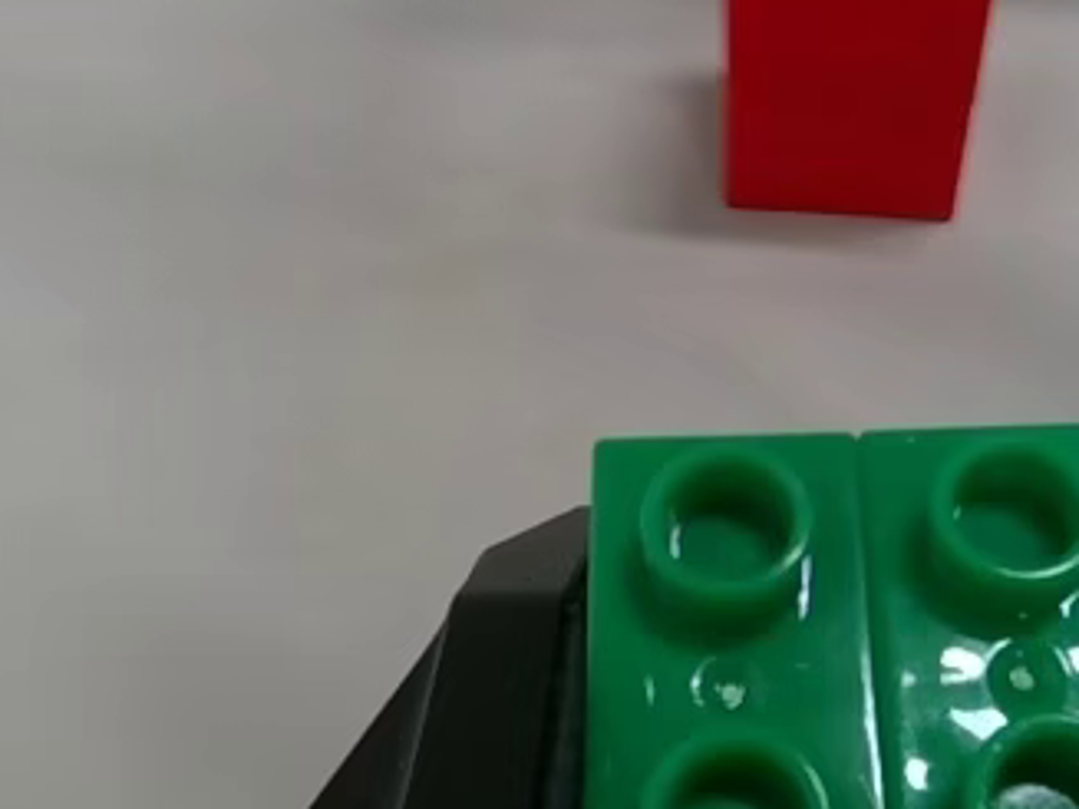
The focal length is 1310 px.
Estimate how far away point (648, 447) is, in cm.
7.9
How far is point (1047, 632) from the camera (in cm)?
7.4
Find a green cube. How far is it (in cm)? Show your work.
Pixel: (734, 797)
Edges: (590, 748), (873, 742)
Span in pixels = √((873 - 590)² + (748 - 742)²) = 283 px
Physical span ≈ 1.5 cm
Depth = focal length · physical span / span in pixels = 1310 · 1.5 / 283 = 6.9 cm
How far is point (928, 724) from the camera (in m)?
0.071
